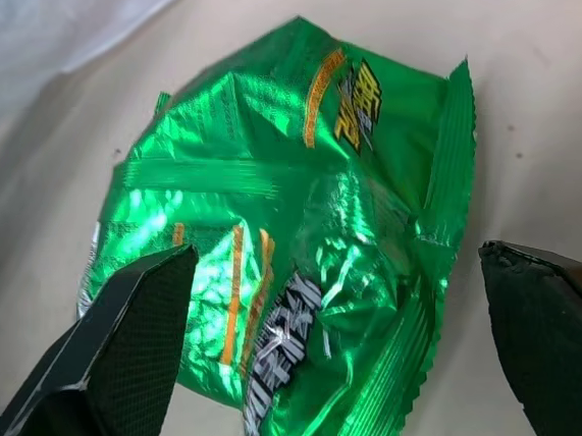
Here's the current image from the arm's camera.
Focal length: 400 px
From the viewpoint of this photo, pixel x=288, y=88 is 11.5 cm away.
Pixel x=329, y=290 sits 9.9 cm from the camera.
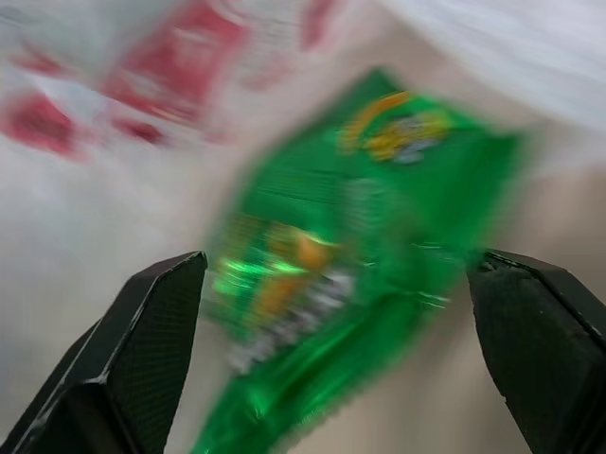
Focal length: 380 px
From the viewpoint of this photo, pixel x=512, y=352 is 7.8 cm away.
Pixel x=155, y=422 sits 6.8 cm from the camera.
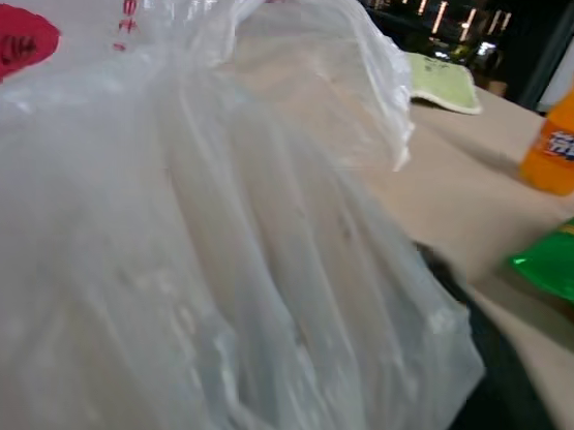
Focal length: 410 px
From the viewpoint of this photo, pixel x=434, y=68 is 65.4 cm away.
Pixel x=77, y=382 sits 13.4 cm from the camera.
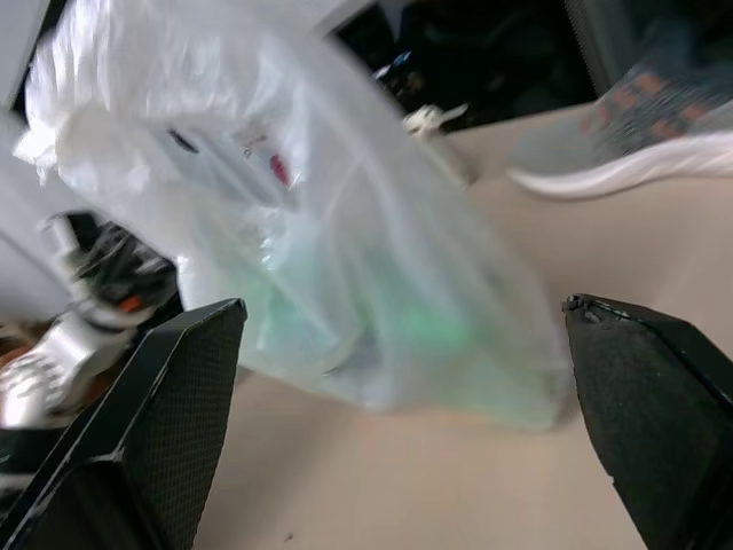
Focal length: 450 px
From the viewpoint of this photo, pixel x=627, y=327 is 7.7 cm away.
Pixel x=134, y=369 sits 6.8 cm from the camera.
